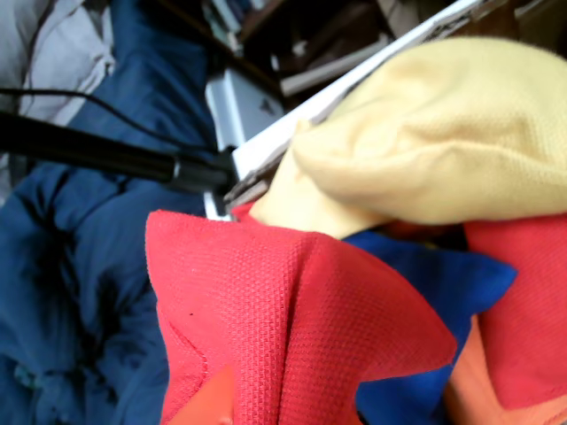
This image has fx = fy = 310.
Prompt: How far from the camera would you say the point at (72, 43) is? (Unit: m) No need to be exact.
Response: 0.51

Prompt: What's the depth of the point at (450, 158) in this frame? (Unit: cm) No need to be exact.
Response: 8

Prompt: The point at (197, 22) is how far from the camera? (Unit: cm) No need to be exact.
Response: 43

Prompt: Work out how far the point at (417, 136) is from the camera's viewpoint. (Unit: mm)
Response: 79

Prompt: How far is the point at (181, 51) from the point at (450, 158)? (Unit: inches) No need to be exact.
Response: 20

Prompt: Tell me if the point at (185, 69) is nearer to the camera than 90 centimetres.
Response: Yes.

